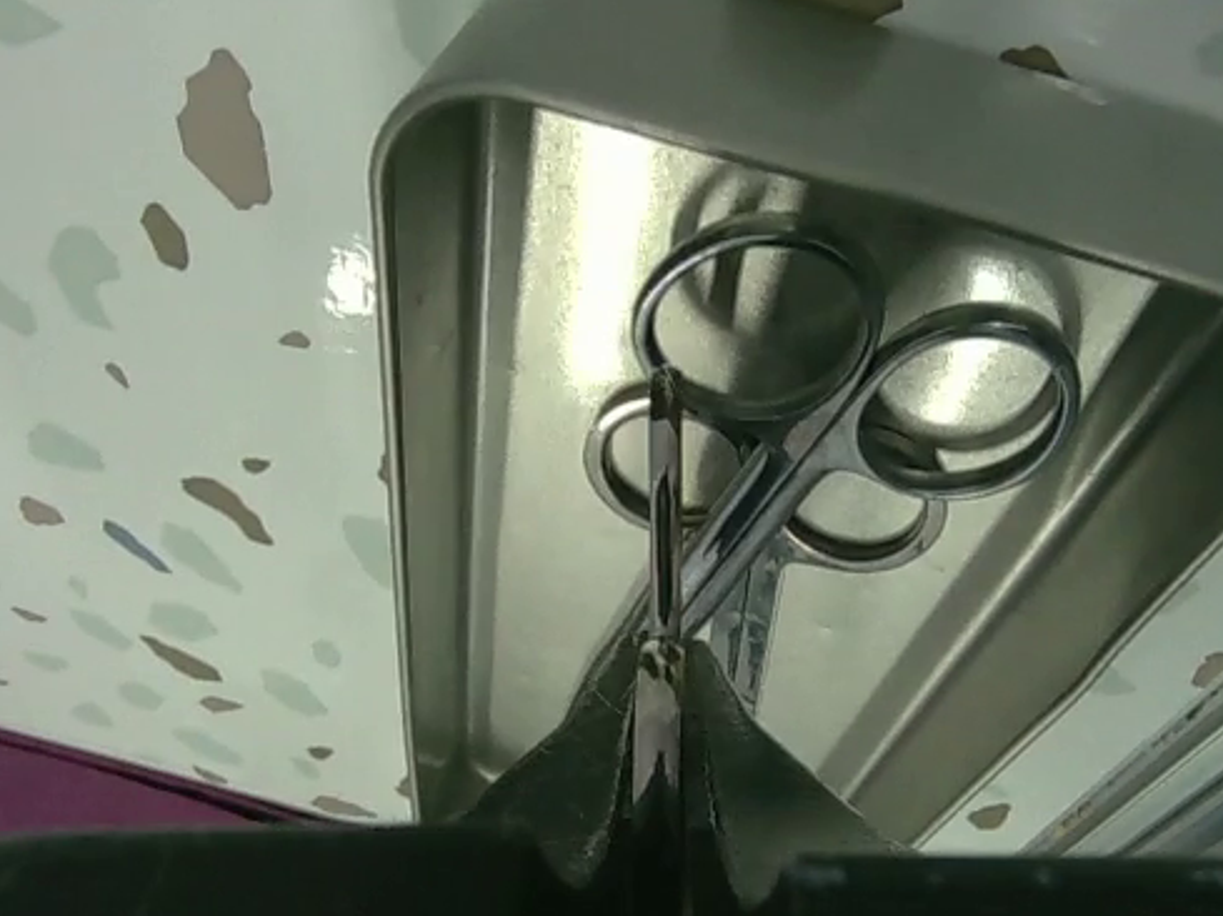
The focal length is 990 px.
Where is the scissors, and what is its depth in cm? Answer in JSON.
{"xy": [794, 441], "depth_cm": 13.3}
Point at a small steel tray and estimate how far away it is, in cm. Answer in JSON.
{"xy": [626, 98], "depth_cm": 7.7}
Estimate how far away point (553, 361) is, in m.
0.137
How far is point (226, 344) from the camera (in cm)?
14.9
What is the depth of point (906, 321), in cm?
12.0
